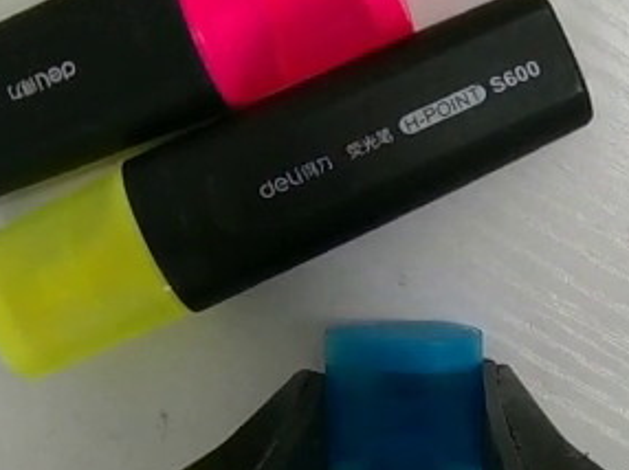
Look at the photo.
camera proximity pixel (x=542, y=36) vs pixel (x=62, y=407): pixel (x=542, y=36)
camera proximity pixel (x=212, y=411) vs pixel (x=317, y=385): pixel (x=317, y=385)
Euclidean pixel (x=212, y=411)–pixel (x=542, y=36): 9 cm
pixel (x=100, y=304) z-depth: 15 cm
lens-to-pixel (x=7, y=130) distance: 15 cm
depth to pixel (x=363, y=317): 15 cm
